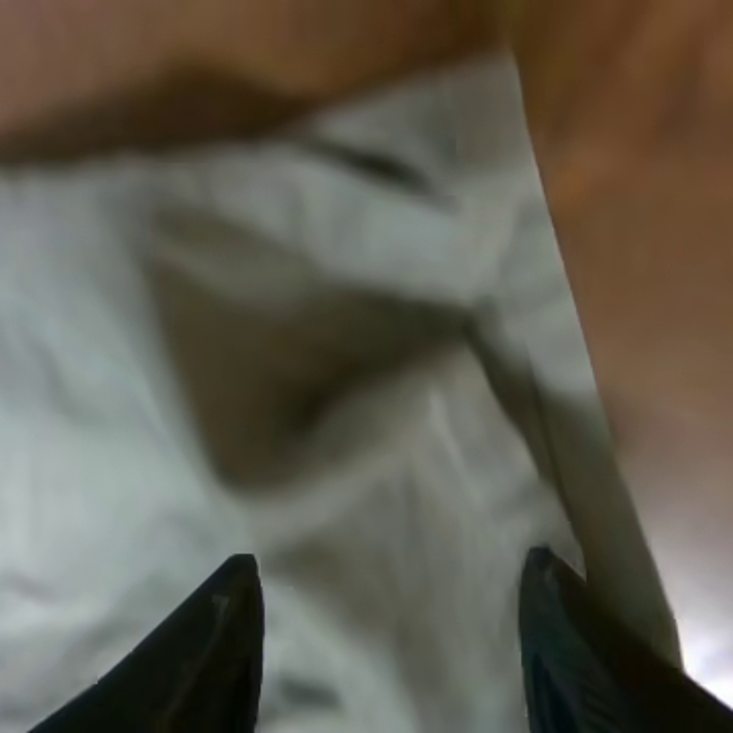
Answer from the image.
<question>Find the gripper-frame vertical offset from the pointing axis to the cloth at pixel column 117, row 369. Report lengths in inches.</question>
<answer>Down by 1.3 in.</answer>
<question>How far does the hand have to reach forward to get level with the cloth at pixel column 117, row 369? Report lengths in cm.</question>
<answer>15.1 cm.</answer>
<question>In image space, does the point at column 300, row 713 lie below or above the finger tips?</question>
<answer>Below.</answer>
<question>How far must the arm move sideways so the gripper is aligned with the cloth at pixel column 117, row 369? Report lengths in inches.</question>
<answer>Left by 4.0 in.</answer>
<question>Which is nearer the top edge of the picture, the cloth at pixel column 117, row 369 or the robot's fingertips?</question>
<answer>The cloth at pixel column 117, row 369.</answer>
